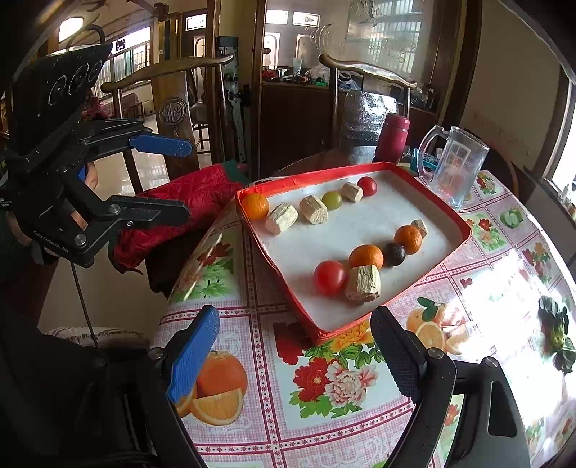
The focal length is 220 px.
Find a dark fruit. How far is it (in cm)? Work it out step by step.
Position in the image: (393, 254)
Edges: (394, 242), (395, 266)
Size in the image = √((395 - 394)² + (266 - 242)²) = 24 px
True size ≈ 2.6 cm
Depth = focal length · true size / size in the image = 220 · 2.6 / 24 = 23.8 cm
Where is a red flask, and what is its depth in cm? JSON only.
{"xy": [392, 139], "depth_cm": 46.3}
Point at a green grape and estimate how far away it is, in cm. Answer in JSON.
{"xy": [332, 200], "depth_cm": 28.8}
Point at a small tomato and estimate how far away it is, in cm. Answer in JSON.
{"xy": [367, 186], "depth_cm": 31.7}
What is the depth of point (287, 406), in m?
0.141
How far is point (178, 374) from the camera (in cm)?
6.4
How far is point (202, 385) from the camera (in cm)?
14.5
